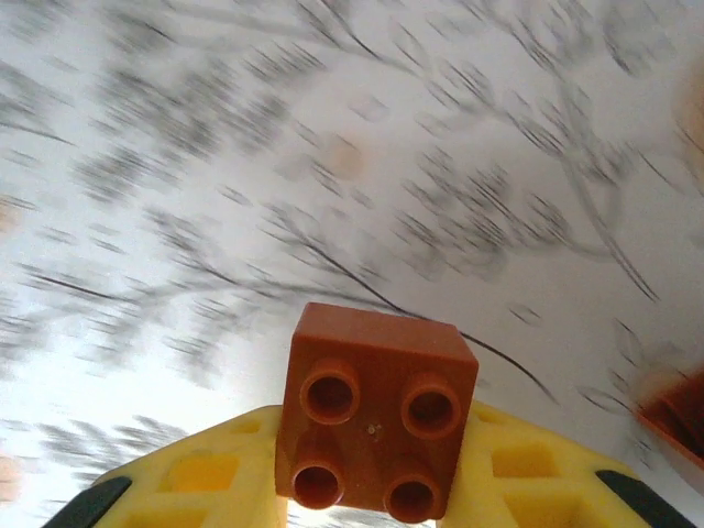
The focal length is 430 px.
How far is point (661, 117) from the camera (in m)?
0.10
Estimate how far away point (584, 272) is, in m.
0.10
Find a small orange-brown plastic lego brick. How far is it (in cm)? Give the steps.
Position in the image: (380, 384)
Opposite edges: (284, 400), (463, 429)
Size in pixels = √((463 − 284)² + (429 − 400)²) = 181 px
Actual size ≈ 3.0 cm
Distance from the camera = focal length × actual size / size in pixels = 430 × 3.0 / 181 = 7.1 cm
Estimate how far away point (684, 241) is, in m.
0.10
